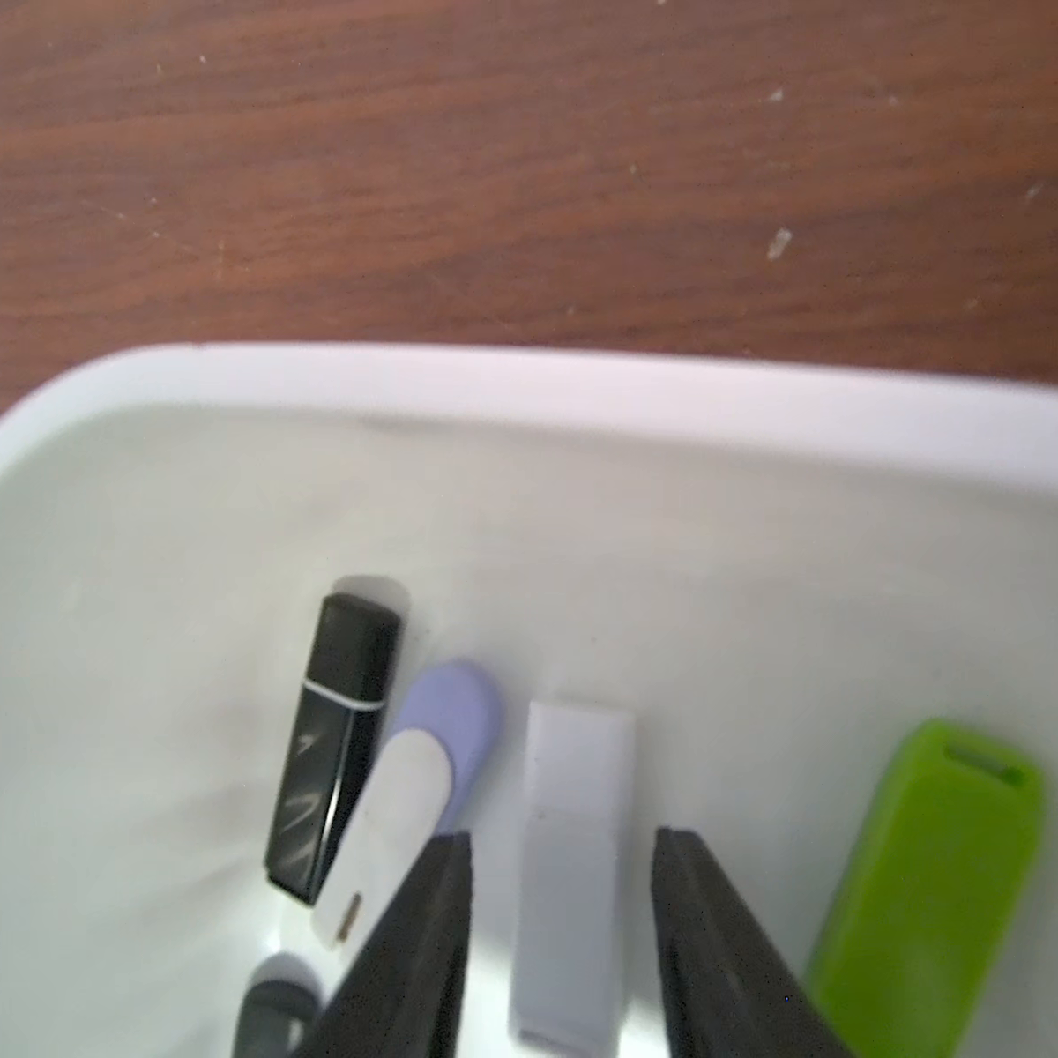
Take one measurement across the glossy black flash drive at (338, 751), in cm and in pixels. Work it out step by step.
Real span ≈ 1.7 cm
Endpoints: (291, 740), (371, 759)
Span in the image = √((371 − 291)² + (759 − 740)²) = 82 px
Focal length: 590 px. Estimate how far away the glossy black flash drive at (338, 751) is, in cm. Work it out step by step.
Depth = focal length × real span / span in the image = 590 × 1.7 / 82 = 12.2 cm
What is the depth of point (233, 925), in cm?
13.3
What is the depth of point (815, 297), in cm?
10.7
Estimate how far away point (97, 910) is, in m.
0.104
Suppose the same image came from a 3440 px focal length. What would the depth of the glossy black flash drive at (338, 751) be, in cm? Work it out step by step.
Depth = focal length × real span / span in the image = 3440 × 1.7 / 82 = 71.3 cm
